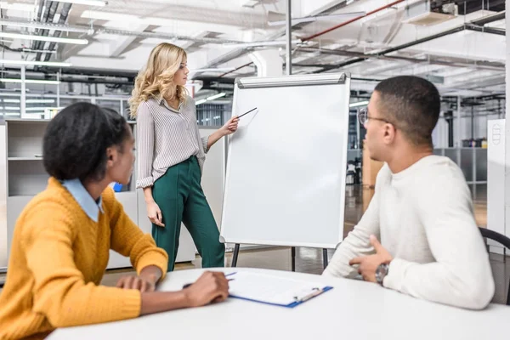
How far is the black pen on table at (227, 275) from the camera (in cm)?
122.0
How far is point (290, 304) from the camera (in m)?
1.179
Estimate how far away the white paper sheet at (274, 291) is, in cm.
126.0
